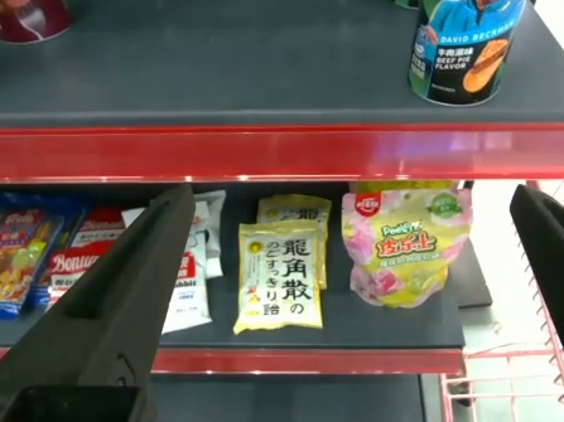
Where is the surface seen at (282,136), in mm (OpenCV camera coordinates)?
(1, -53, 291)

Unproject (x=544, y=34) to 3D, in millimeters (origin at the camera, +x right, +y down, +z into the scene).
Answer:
(228, -154, 334)

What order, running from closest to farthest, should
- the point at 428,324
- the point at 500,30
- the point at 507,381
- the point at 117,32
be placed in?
the point at 500,30, the point at 117,32, the point at 428,324, the point at 507,381

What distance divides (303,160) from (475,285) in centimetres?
118.0

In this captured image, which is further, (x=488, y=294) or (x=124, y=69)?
(x=488, y=294)

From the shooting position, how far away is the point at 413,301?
705 millimetres

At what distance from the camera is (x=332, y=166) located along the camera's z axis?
300 mm

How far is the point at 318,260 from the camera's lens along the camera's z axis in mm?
726

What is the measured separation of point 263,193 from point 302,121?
552 mm

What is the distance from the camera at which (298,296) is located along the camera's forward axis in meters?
0.695

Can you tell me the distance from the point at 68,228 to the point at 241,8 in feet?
1.923

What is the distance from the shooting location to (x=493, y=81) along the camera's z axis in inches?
10.89

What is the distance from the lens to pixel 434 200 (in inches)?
22.54

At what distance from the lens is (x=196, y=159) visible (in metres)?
0.304

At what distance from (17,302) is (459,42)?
2.403 ft

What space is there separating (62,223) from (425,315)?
687 mm

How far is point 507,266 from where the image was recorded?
1.290m

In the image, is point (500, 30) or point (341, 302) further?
point (341, 302)

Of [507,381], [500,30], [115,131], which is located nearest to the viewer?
[500,30]

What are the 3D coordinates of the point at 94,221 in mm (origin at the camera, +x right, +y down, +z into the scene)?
(-352, 19, 804)

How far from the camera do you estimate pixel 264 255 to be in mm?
732

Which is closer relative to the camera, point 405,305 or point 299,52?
point 299,52

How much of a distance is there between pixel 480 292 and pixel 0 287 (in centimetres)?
123.0
